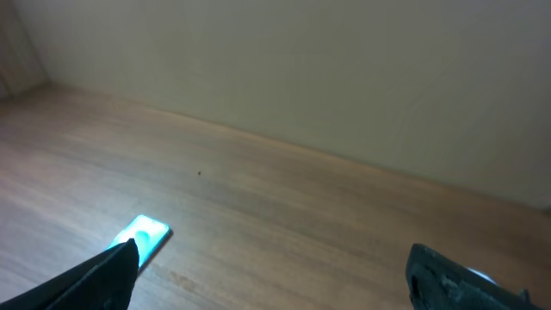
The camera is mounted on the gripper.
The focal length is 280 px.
* **fingers to the phone forward along the gripper's axis (cm):** 29.3
* **sideways offset of the phone from fingertips (cm):** left by 21.0
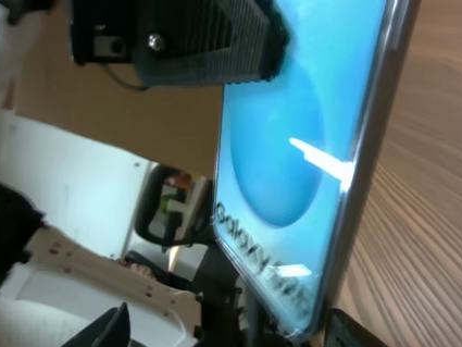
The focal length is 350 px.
* **fingers to the phone forward along the gripper's axis (cm):** 1.1
* **sideways offset of the phone from fingertips (cm):** right by 1.8
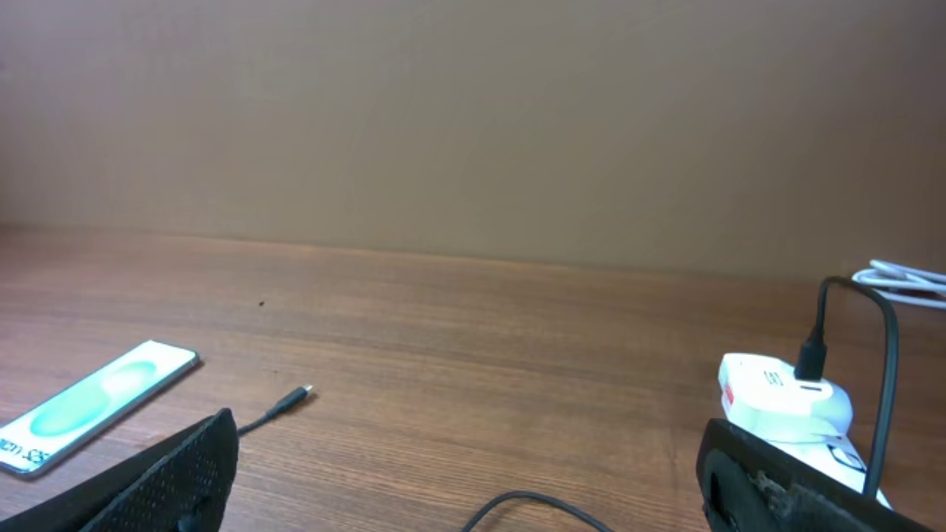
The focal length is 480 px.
* **fingers to the phone forward along the gripper's axis (cm):** 19.0
* **sideways offset of the phone from fingertips (cm):** left by 31.4
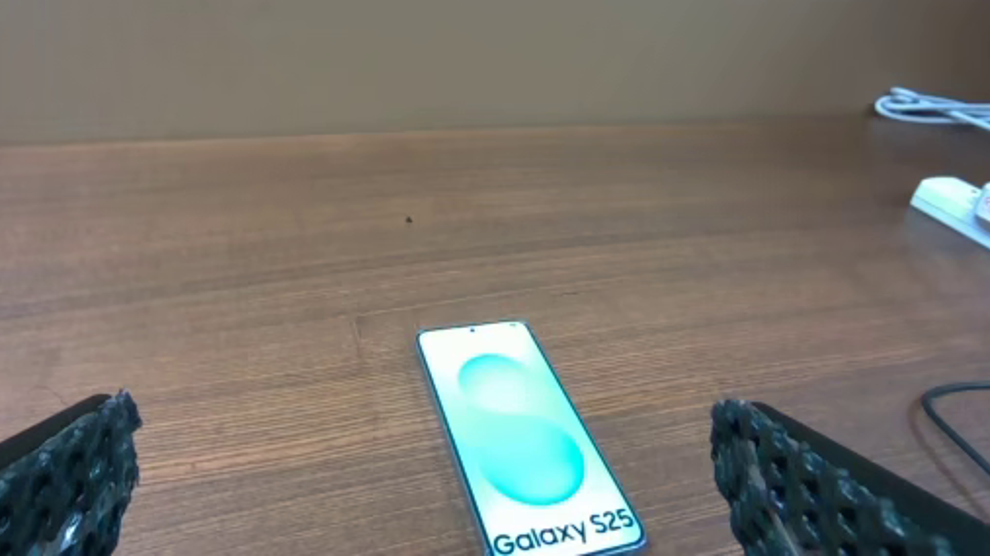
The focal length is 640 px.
* **fingers to the phone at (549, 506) forward along the gripper's axis (cm):** 11.9
* **sideways offset of the phone from fingertips (cm):** right by 5.0
